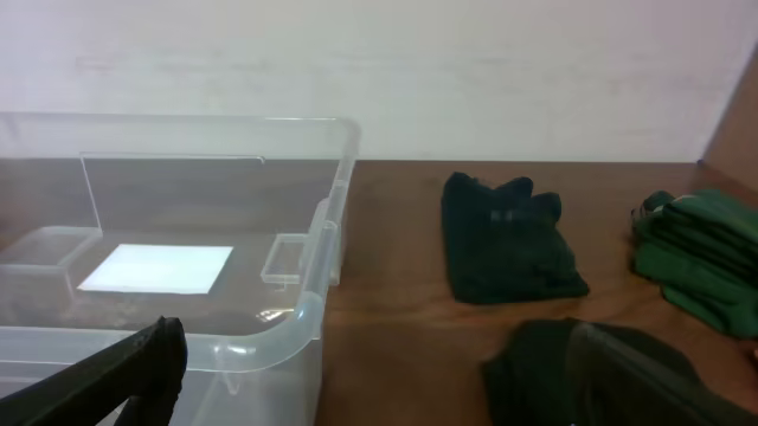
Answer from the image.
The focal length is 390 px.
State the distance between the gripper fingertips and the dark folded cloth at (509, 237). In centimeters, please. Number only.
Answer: 31
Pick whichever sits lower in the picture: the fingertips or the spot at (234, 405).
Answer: the spot at (234, 405)
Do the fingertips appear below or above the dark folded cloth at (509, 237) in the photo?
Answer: below
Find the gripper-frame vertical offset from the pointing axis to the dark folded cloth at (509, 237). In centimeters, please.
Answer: 11 down
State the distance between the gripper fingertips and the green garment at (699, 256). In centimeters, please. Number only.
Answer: 38
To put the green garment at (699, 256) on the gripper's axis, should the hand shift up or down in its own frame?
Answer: down
